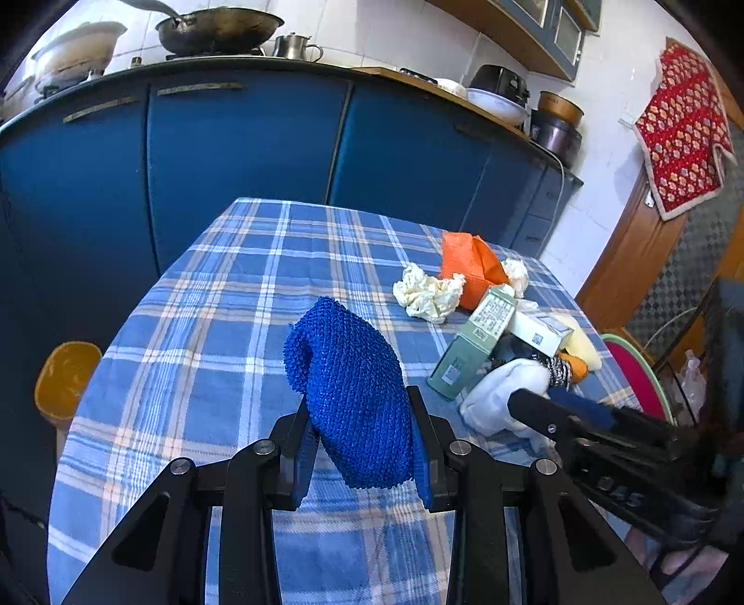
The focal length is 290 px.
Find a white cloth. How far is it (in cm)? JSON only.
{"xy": [430, 299], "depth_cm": 23.0}
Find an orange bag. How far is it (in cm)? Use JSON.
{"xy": [466, 255], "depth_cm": 25.8}
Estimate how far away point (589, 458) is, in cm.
7.1
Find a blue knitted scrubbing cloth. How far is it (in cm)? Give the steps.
Pixel: (339, 362)
Edges: (318, 431), (403, 384)
Size in pixels = sqrt((403 - 318)^2 + (431 - 384)^2) = 97 px
True size: about 3.4 cm
Depth = focal length * true size / size in pixels = 290 * 3.4 / 97 = 10.2 cm
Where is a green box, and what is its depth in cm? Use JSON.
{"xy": [476, 339], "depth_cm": 17.1}
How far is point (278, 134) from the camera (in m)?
0.435
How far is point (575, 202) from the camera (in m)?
1.055
